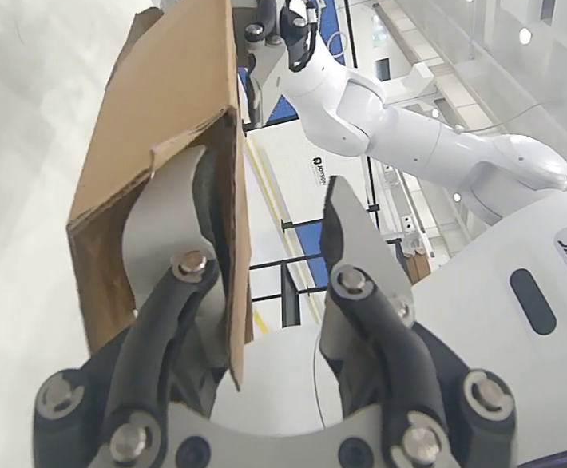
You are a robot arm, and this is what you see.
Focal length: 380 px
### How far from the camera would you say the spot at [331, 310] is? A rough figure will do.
0.1 meters

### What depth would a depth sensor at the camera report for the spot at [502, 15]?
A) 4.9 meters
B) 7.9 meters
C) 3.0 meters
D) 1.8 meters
A

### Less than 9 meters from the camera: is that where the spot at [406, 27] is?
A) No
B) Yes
B

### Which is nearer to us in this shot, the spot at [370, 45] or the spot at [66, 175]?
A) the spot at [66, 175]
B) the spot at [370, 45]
A

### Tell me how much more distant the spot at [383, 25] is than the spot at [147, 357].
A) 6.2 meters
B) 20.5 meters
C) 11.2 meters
A

